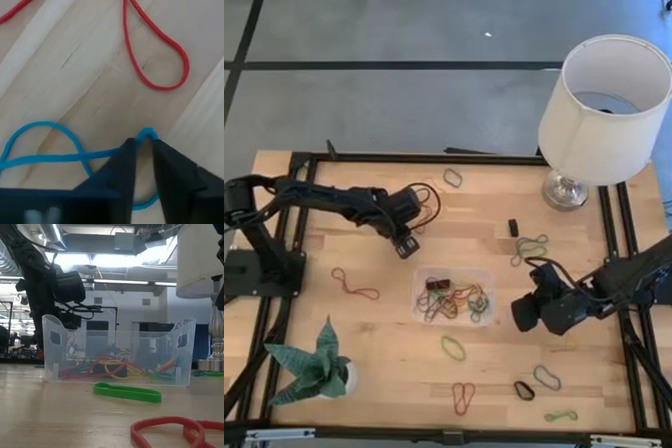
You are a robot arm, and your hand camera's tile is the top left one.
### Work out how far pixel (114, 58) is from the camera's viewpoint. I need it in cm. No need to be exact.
10

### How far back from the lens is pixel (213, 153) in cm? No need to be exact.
10

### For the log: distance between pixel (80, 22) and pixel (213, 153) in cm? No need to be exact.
9

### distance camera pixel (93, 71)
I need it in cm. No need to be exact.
10

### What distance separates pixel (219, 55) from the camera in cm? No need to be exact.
10

